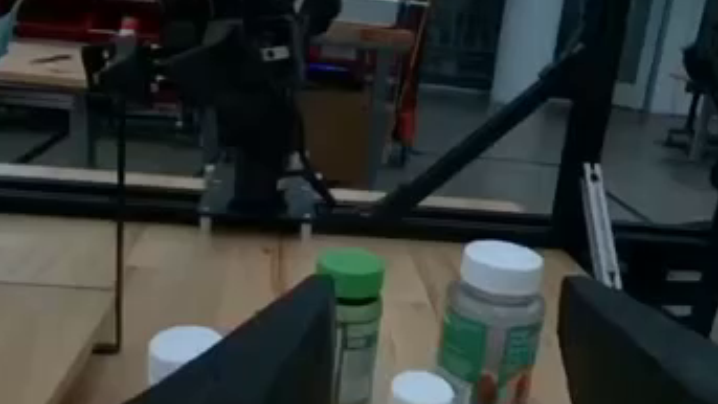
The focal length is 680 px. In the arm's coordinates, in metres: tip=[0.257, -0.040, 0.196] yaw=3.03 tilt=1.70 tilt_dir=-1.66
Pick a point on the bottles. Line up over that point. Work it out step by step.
Bottles: pixel (488, 325)
Going straight down, the gripper lands: below the image
Offset right in the image ≈ 0.055 m
Offset up in the image ≈ 0.261 m
Image right, in the arm's axes = (cos(yaw), sin(yaw)) = (cos(3.03), sin(3.03)) = (-0.994, 0.111)
Image up, in the arm's axes = (-sin(yaw), cos(yaw)) = (-0.111, -0.994)
Move = offset right × image right + offset up × image up = 0.055 × (-0.994, 0.111) + 0.261 × (-0.111, -0.994) = (-0.084, -0.253) m
Target = tip + move = (0.257, -0.040) + (-0.084, -0.253) = (0.173, -0.293) m
Distance to move = √((-0.084)² + (-0.253)²) = 0.267 m
Lined up before the move (within 0.02 m)? 0.267 ≥ 0.02, so no
